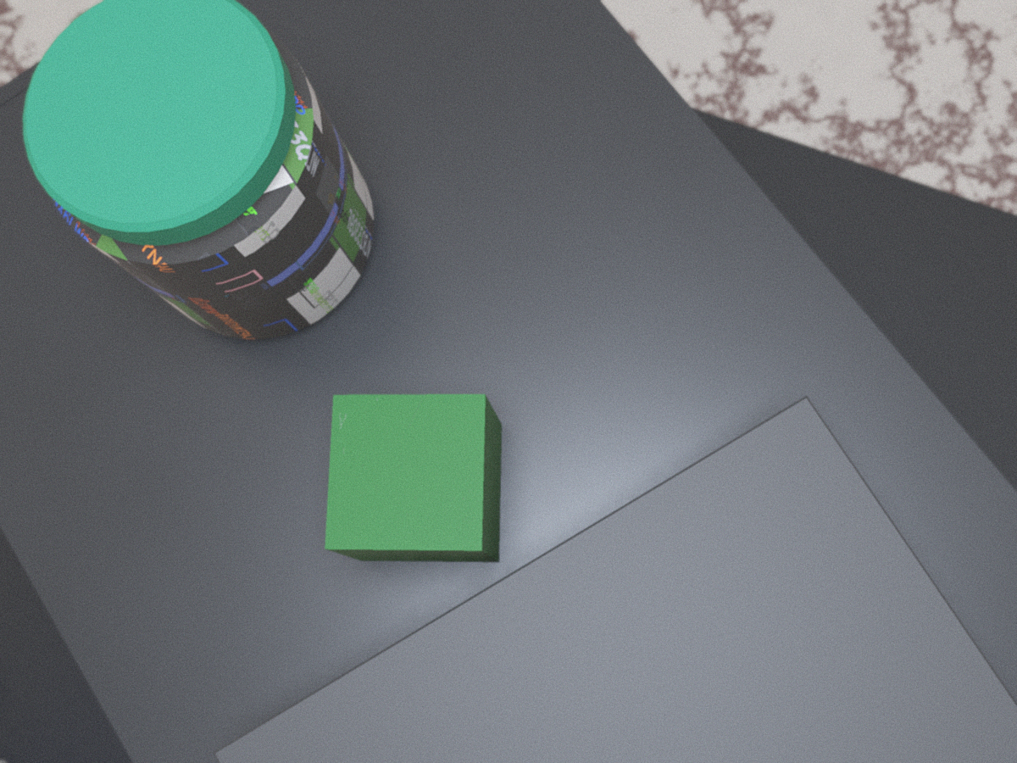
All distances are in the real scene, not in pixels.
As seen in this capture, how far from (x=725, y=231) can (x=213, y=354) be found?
0.652ft

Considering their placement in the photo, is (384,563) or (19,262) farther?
(19,262)

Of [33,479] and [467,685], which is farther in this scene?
[33,479]

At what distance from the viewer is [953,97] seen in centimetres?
154.2

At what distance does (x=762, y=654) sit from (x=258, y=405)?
0.202 meters

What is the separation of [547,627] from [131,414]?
0.184 m

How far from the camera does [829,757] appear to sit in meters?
0.332

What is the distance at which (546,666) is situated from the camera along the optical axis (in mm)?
346

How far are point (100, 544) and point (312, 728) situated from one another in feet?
0.394

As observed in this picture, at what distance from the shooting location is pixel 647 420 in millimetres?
403

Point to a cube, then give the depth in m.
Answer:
(414, 478), 0.356 m

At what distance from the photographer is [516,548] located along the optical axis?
39.7 centimetres

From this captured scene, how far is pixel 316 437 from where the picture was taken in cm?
41.4

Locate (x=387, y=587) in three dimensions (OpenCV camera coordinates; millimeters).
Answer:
(-43, 74, 399)

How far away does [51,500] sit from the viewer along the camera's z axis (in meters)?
0.419

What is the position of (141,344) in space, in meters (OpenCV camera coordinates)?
(-0.141, -0.014, 0.430)

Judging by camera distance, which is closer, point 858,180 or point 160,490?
point 160,490

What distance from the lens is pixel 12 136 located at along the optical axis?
457 millimetres
